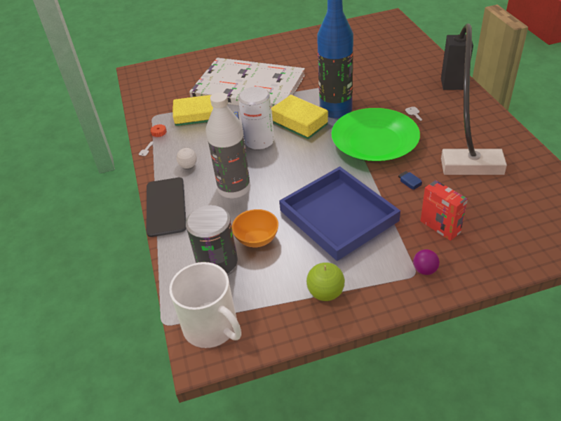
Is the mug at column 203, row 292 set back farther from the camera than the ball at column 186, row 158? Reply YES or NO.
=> NO
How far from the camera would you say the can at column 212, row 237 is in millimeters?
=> The can at column 212, row 237 sits 932 millimetres from the camera.
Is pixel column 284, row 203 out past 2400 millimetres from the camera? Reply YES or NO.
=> NO
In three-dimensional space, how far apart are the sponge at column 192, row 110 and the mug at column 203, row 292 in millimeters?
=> The 3D distance between the sponge at column 192, row 110 and the mug at column 203, row 292 comes to 537 millimetres.
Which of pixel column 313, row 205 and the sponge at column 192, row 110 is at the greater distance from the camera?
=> Of pixel column 313, row 205 and the sponge at column 192, row 110, the one farther from the camera is the sponge at column 192, row 110.
